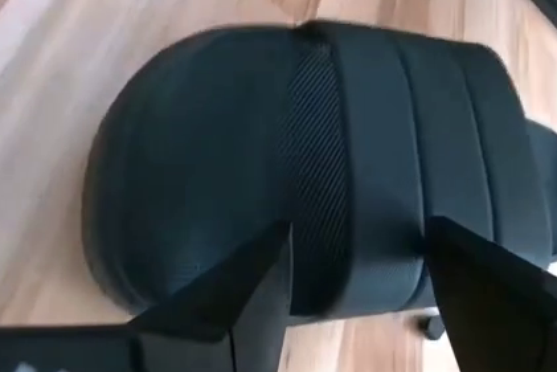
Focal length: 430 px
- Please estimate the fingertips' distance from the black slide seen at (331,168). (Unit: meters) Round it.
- About 0.02 m
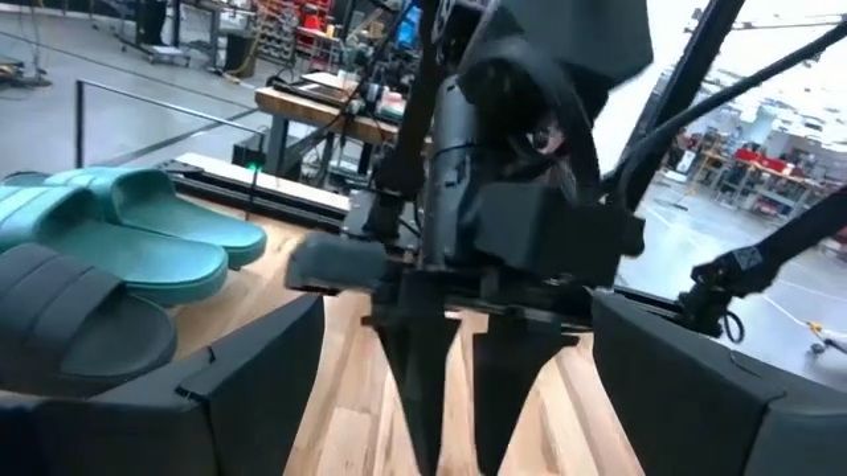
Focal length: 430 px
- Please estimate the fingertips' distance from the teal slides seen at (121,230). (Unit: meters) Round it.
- About 0.43 m
